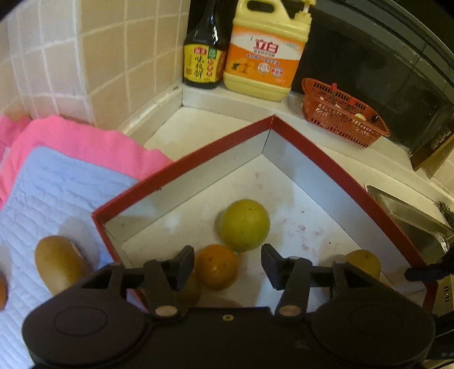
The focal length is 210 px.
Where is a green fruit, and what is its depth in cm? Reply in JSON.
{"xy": [245, 222], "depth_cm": 17.9}
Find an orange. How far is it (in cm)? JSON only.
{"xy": [216, 265], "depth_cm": 16.5}
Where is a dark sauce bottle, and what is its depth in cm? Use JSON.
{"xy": [205, 44], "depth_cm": 31.4}
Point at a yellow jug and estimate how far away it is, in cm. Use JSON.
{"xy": [267, 43], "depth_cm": 30.2}
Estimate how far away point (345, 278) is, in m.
0.075
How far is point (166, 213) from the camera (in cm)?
21.5
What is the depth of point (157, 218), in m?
0.208
